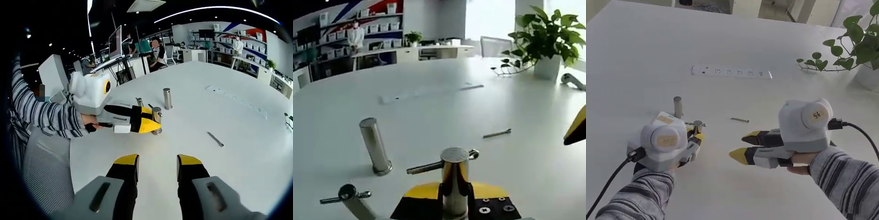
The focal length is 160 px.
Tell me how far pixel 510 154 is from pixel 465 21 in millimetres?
4572

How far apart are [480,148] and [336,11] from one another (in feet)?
20.137

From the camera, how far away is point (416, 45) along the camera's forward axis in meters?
3.114

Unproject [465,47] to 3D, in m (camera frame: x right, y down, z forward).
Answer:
(0.528, -1.319, 3.090)

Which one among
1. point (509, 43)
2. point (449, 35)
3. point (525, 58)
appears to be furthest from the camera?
point (449, 35)

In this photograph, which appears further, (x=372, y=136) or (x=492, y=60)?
(x=492, y=60)

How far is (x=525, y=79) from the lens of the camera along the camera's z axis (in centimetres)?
56.4

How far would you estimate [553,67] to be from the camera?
0.567 m

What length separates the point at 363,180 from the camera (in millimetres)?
153

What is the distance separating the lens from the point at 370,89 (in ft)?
1.503

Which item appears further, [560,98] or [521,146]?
[560,98]

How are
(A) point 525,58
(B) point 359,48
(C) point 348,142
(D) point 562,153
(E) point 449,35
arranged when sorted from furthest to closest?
(E) point 449,35 → (B) point 359,48 → (A) point 525,58 → (C) point 348,142 → (D) point 562,153

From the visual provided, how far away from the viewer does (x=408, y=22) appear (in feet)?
15.227

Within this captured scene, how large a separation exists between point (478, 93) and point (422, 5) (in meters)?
5.601

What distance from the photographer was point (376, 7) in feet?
13.809

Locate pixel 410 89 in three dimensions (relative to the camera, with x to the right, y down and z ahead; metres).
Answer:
(-0.083, -0.060, 0.443)

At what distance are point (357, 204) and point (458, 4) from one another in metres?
5.153

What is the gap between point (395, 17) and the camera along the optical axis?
4412 millimetres

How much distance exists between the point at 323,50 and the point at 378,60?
2.165 meters

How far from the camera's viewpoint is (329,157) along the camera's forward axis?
18.1 cm

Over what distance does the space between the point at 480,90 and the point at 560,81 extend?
1.712ft

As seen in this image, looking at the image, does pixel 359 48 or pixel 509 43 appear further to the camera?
pixel 359 48

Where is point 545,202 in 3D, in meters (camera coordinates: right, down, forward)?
(0.108, 0.096, 0.113)
